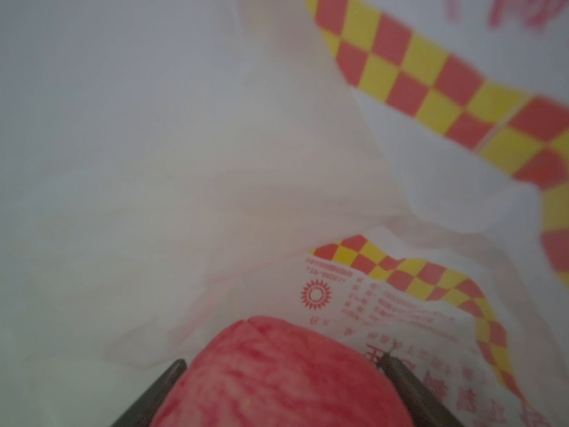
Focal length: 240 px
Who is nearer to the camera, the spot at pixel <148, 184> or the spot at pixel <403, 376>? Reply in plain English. That's the spot at pixel <403, 376>.
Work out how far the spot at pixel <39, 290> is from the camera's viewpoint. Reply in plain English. That's 13.5 cm.
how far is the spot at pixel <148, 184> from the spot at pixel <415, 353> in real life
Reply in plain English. ~16.5 cm
